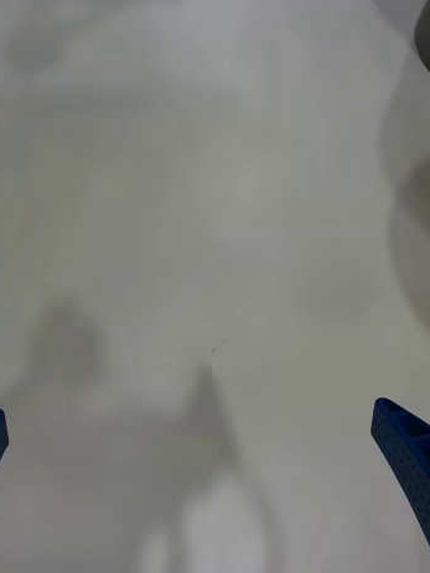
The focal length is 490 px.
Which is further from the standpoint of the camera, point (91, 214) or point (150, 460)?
point (91, 214)

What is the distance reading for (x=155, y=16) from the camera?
0.46 m

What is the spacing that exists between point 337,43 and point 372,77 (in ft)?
0.16

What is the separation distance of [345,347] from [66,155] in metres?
0.27

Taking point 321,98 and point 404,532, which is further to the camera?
point 321,98

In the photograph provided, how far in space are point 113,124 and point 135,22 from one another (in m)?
0.12

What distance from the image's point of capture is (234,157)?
418mm

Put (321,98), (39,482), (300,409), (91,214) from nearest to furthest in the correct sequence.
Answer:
(39,482) → (300,409) → (91,214) → (321,98)

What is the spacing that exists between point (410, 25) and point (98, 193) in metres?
0.36

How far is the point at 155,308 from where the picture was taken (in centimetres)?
36.2

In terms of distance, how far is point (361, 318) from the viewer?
382mm

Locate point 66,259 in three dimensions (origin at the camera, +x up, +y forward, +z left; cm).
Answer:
(2.1, 36.7, 11.4)

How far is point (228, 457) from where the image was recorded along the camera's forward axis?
333 mm

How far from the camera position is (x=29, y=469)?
31.3 cm

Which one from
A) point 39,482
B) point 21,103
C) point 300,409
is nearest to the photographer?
point 39,482

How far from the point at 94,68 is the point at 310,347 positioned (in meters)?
0.31

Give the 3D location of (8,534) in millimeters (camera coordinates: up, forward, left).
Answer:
(-156, 298, 130)

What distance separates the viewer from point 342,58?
0.47 meters

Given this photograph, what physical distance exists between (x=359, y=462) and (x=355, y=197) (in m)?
0.21

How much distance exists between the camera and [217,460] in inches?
13.06

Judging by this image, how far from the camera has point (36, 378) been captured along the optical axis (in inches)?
13.13

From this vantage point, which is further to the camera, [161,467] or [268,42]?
[268,42]

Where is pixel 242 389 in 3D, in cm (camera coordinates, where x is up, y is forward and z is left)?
(-7.3, 35.1, -1.9)
